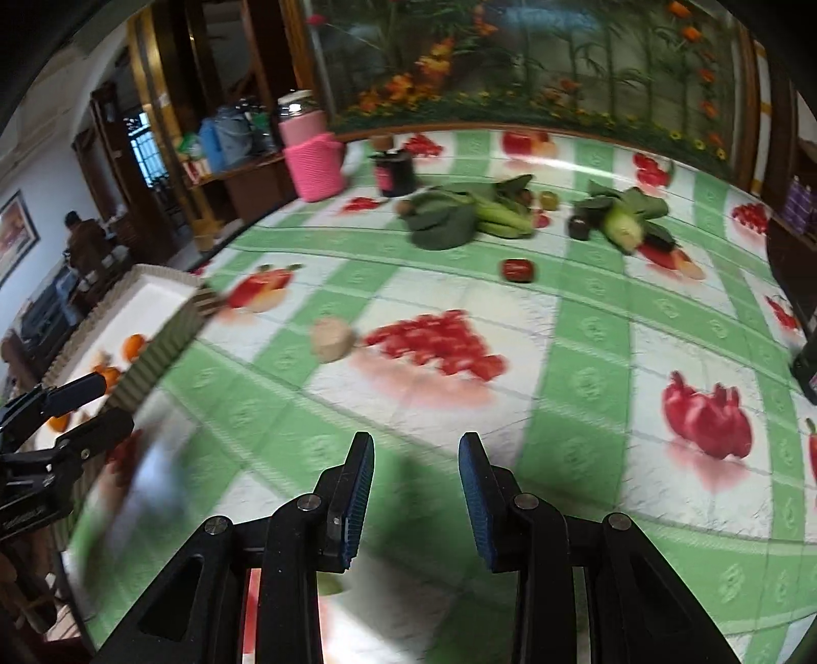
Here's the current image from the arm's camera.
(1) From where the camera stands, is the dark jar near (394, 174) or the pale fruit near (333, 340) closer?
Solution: The pale fruit is nearer.
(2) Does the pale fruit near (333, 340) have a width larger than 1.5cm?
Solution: Yes.
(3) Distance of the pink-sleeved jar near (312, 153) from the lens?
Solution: 37.2cm from the camera.
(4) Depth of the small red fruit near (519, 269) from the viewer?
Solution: It's about 22.2cm away.
